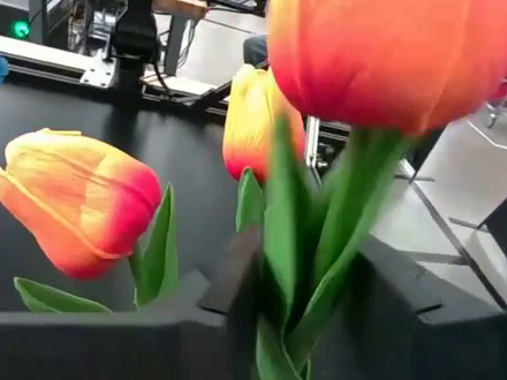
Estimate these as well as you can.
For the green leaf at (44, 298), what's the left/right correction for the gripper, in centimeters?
7.9 centimeters to the left

